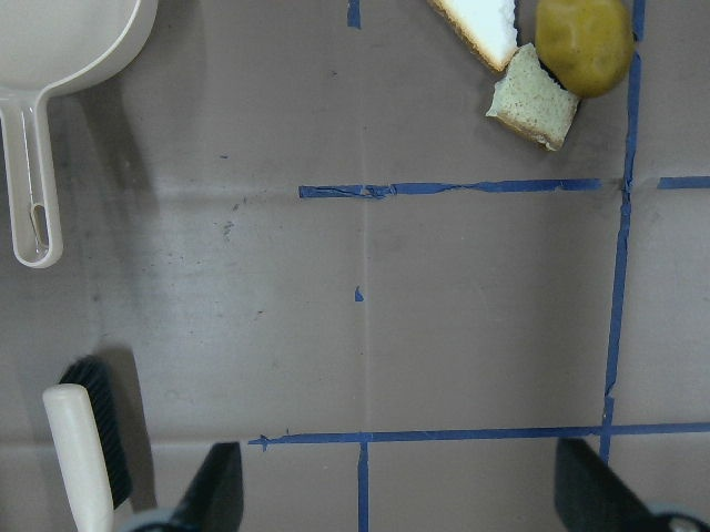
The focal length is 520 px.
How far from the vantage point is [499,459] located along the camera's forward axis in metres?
0.509

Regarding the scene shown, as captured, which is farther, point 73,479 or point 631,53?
point 73,479

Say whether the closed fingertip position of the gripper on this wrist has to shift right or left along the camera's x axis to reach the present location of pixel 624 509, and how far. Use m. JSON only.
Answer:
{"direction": "right", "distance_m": 0.046}

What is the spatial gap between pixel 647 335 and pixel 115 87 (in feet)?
1.729

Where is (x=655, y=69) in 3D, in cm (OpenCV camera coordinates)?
(25.3, -16.8, 43.7)

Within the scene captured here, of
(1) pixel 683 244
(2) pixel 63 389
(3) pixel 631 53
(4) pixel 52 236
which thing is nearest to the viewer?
(4) pixel 52 236

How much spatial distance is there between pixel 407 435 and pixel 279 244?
0.223 meters

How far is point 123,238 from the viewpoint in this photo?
18.25 inches

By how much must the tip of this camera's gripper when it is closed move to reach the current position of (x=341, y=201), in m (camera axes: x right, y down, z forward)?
(-0.026, -0.115, 0.297)

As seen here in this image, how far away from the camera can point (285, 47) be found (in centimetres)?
43.2

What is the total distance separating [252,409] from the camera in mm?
497

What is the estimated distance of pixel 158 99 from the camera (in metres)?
0.440

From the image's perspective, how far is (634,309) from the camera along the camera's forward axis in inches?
18.86

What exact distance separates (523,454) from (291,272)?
290 millimetres

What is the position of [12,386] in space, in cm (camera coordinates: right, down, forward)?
(-33.0, 11.5, 49.2)

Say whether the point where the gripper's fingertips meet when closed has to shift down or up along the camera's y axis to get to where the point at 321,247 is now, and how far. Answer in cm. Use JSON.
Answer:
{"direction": "up", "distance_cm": 7.4}

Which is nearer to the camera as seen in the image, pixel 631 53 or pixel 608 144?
pixel 631 53

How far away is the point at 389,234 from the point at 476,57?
0.546 ft

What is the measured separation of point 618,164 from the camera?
45.2 cm

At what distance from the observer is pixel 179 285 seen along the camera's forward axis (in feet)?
1.550

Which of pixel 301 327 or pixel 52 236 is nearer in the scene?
pixel 52 236

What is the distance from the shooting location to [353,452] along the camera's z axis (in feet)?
1.662

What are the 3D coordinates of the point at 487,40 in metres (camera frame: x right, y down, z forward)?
(0.106, -0.183, 0.418)

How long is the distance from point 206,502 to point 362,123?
0.376 m

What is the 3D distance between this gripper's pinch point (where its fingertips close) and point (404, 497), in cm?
39.8

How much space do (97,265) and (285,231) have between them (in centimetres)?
17.5

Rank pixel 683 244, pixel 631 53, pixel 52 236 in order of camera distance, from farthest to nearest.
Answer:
pixel 683 244
pixel 631 53
pixel 52 236
